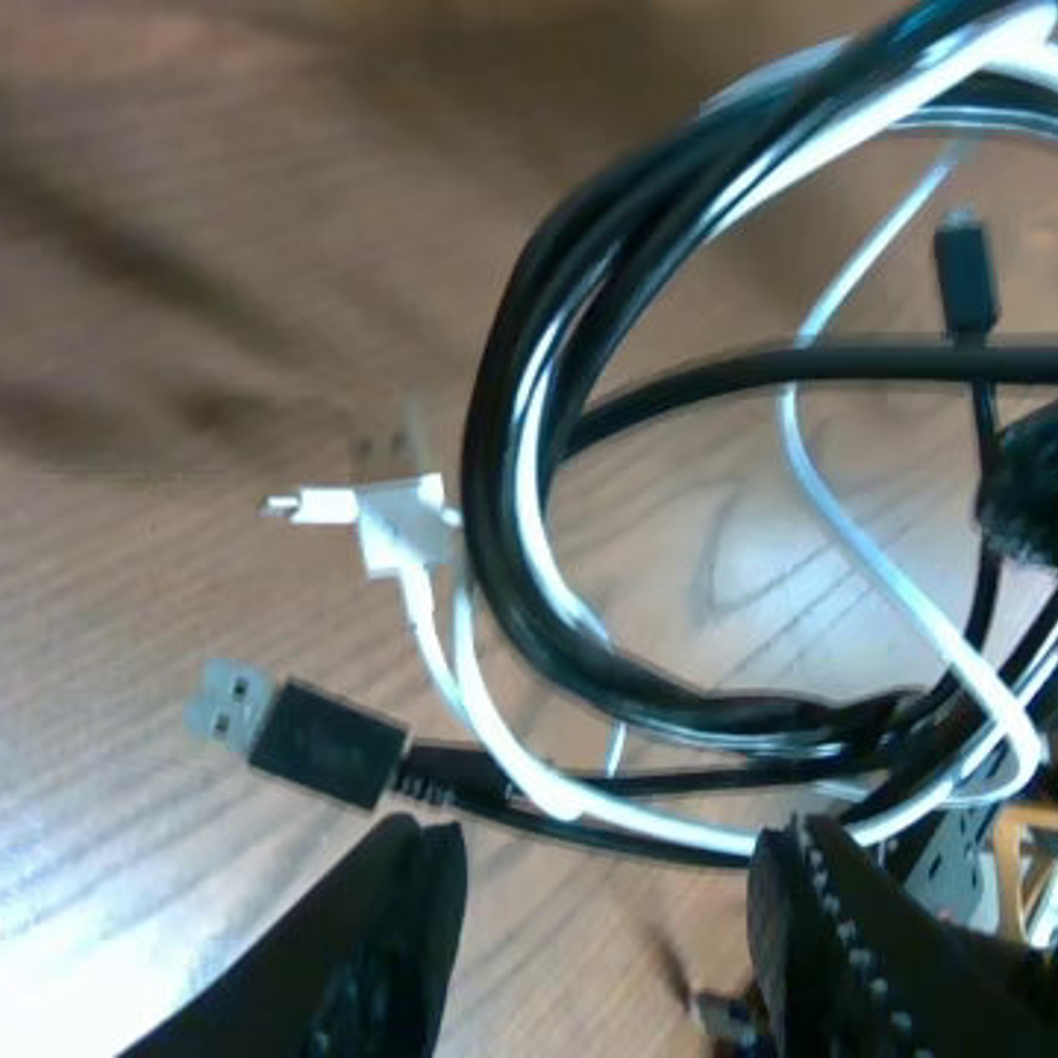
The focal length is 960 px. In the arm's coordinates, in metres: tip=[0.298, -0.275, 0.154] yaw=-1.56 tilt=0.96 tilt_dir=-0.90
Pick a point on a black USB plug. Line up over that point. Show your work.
Black USB plug: pixel (301, 730)
Spot straight below the gripper: (40, 716)
Offset right in the picture ≈ 0.004 m
Offset up in the picture ≈ 0.007 m
Picture right, in the arm's axes = (cos(yaw), sin(yaw)) = (cos(-1.56), sin(-1.56)) = (0.011, -1.000)
Picture up, in the arm's axes = (-sin(yaw), cos(yaw)) = (1.000, 0.011)
Move = offset right × picture right + offset up × picture up = 0.004 × (0.011, -1.000) + 0.007 × (1.000, 0.011) = (0.007, -0.004) m
New position = tip + move = (0.298, -0.275) + (0.007, -0.004) = (0.305, -0.279) m
Distance to move = √(0.007² + (-0.004)²) = 0.008 m
Lined up before moving (within 0.02 m)? 0.008 < 0.02, so yes
